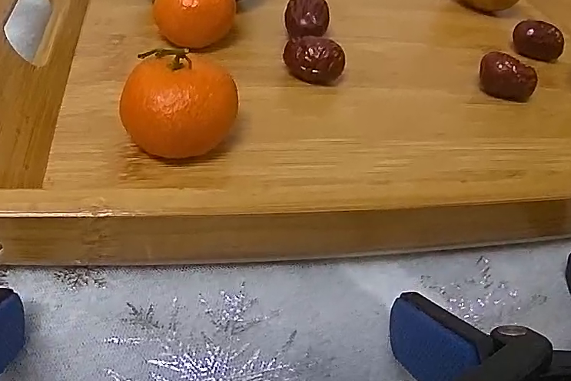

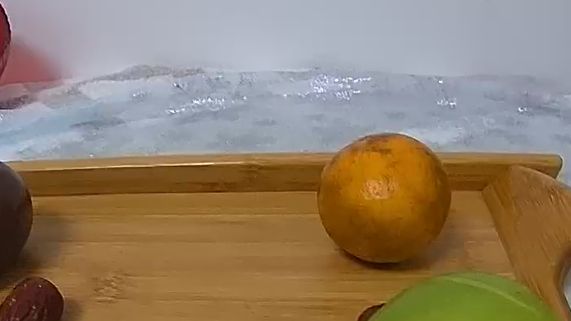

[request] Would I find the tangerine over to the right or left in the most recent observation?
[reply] right
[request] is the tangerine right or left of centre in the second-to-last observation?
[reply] left
